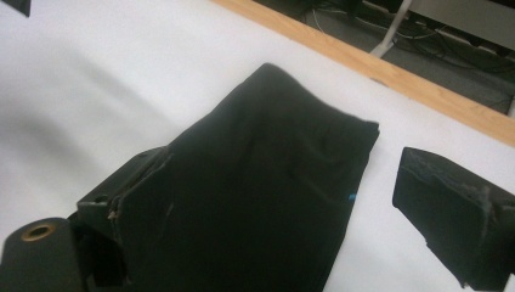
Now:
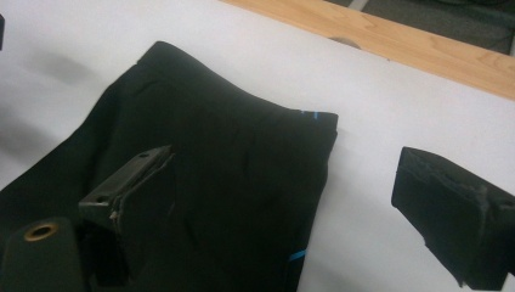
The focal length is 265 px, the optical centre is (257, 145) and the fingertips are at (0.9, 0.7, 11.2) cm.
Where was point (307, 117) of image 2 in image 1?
[360, 124]
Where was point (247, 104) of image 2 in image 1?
[322, 110]
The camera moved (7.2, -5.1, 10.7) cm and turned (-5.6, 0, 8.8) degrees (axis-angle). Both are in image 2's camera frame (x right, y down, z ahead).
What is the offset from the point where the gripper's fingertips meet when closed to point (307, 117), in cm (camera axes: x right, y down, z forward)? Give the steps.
In image 1: (360, 124)
Lens distortion: small
Without the rotation = (360, 124) rotated by (5.6, 0, -8.8) degrees = (355, 82)
Shift in x = 355 - 307 = 48 px
Pixels from centre = 355 - 257 = 98 px
Depth = (focal length · move right - pixels from centre · move ahead) / shift = (265 · 7.2 - 98 · 10.7) / 48 = (1908 - 1048.6) / 48 = 859.4 / 48 = 17.9 cm
Right of the camera = (x - centre x) · depth / focal length = (307 - 257) · 17.9 / 265 = 3.4 cm
Down from the camera = (y - centre y) · depth / focal length = (117 - 145) · 17.9 / 265 = -1.9 cm
Offset = (right, down, depth) - fingertips = (3.4, -1.9, 17.9) - (0.9, 0.7, 11.2) = (2.5, -2.6, 6.7) cm
Would closing now pinch that exact spot? no
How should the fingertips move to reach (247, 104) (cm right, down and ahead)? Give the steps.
In image 1: (322, 110)
Lens distortion: small
Without the rotation = (322, 110) rotated by (5.6, 0, -8.8) degrees = (315, 74)
Shift in x = 315 - 247 = 68 px
Pixels from centre = 315 - 257 = 58 px
Depth = (focal length · move right - pixels from centre · move ahead) / shift = (265 · 7.2 - 58 · 10.7) / 68 = (1908 - 620.6) / 68 = 1287.4 / 68 = 18.9 cm
Right of the camera = (x - centre x) · depth / focal length = (247 - 257) · 18.9 / 265 = -0.7 cm
Down from the camera = (y - centre y) · depth / focal length = (104 - 145) · 18.9 / 265 = -2.9 cm
Offset = (right, down, depth) - fingertips = (-0.7, -2.9, 18.9) - (0.9, 0.7, 11.2) = (-1.6, -3.6, 7.7) cm
Would closing now pinch that exact spot? no
